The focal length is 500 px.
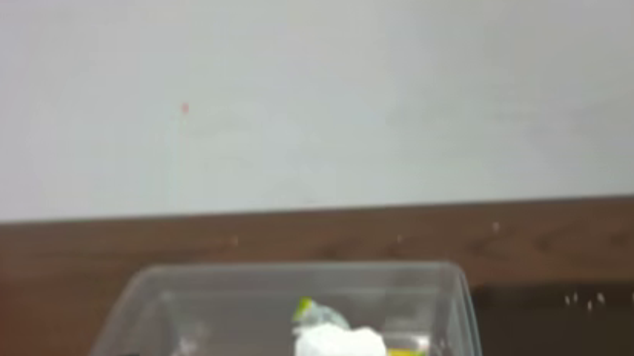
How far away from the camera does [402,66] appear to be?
62.4cm

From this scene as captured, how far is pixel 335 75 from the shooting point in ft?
2.086

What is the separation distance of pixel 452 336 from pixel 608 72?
1.356ft

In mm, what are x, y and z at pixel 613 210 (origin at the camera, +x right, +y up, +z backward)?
(432, -47, -673)

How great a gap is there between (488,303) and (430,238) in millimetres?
137

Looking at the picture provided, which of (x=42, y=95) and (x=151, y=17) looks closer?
(x=151, y=17)

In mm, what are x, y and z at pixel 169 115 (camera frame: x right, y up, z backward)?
(-185, 79, -678)

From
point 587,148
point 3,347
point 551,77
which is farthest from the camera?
point 587,148

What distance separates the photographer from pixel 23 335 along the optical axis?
0.585 metres

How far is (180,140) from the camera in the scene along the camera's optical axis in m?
0.695

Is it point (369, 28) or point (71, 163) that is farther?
point (71, 163)

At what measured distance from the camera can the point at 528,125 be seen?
653 mm

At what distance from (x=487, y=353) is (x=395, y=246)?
0.200 m

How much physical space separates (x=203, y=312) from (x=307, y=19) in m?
0.350

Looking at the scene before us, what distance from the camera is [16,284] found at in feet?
2.163

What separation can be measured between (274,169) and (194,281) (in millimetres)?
237

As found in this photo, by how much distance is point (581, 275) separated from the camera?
1.879 ft

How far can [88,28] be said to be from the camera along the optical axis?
0.627 m

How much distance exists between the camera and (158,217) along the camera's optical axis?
759 mm

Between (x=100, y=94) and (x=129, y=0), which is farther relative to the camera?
(x=100, y=94)

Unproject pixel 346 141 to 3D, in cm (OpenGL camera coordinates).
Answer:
(4.2, 4.8, -68.2)

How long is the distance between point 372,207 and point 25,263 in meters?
0.461

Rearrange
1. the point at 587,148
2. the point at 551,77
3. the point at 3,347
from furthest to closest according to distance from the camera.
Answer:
the point at 587,148
the point at 551,77
the point at 3,347
